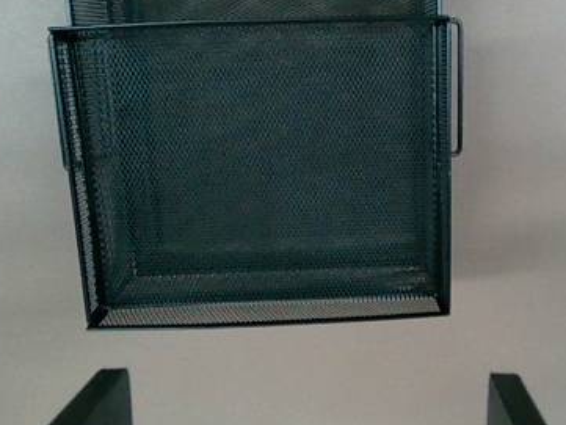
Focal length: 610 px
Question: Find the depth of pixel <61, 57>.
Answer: 39.7 centimetres.

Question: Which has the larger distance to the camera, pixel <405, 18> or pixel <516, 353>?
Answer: Pixel <516, 353>.

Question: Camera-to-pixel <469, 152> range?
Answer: 52.6 centimetres.

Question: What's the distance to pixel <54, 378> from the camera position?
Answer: 61.4 centimetres.

